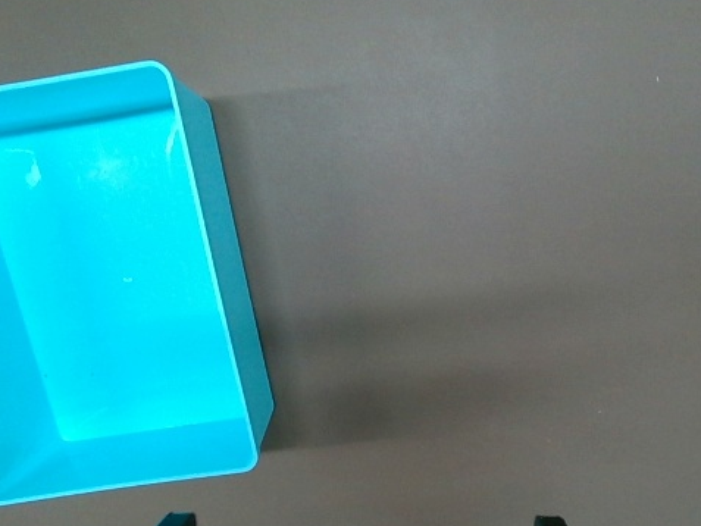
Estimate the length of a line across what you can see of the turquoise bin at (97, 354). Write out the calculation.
Real size ~ 31.8 cm
Edge pixels: (51, 78), (118, 487)
Size in pixels = sqrt((118 - 51)**2 + (487 - 78)**2) = 414 px
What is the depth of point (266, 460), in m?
0.575
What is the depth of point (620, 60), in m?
0.486
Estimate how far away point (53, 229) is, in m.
0.521
